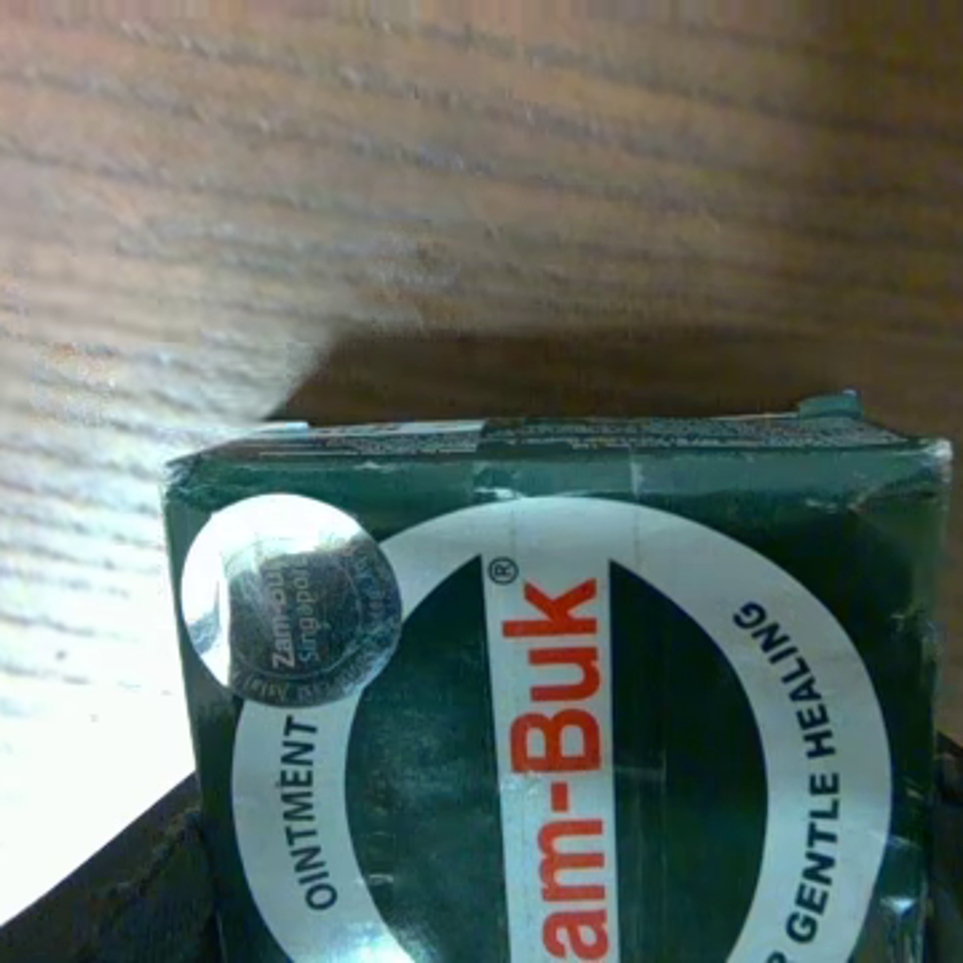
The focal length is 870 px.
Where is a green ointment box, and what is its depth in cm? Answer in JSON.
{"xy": [557, 629], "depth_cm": 6.6}
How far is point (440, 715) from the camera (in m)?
0.067
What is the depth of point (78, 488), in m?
0.092
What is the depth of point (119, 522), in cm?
9.3
